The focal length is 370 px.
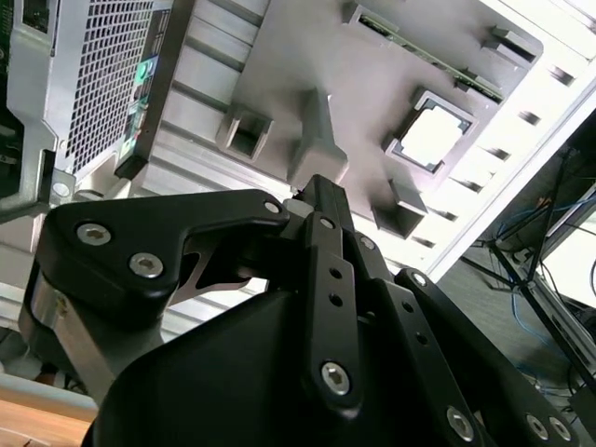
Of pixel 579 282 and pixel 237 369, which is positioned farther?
pixel 579 282

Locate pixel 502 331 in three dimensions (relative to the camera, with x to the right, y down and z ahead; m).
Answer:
(0.929, 0.493, 1.652)

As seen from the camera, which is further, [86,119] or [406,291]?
[86,119]

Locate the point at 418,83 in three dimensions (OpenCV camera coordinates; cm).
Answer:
(10.5, -11.9, 31.6)

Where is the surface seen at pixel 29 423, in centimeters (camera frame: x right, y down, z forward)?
(-53.9, 40.7, 73.8)

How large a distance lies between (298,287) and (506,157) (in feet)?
1.134

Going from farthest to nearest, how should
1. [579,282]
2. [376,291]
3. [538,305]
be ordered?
[579,282] > [538,305] > [376,291]

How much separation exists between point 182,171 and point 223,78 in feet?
0.341

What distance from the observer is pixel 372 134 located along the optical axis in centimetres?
34.2

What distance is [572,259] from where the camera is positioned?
128.8 cm

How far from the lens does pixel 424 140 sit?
1.075 feet

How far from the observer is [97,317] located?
0.070m

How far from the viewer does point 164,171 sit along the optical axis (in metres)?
0.373

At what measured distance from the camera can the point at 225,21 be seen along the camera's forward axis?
30.0 cm

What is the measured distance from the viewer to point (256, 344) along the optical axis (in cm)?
7.1

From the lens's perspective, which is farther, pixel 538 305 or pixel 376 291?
pixel 538 305

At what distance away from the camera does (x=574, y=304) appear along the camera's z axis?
1.456 meters

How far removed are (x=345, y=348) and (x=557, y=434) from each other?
0.050m

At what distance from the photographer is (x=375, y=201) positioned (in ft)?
1.246

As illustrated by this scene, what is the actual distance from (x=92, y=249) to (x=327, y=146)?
0.522 ft

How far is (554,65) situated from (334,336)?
1.170 feet

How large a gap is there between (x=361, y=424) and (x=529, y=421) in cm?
4.0

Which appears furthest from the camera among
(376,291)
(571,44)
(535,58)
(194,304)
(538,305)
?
(538,305)
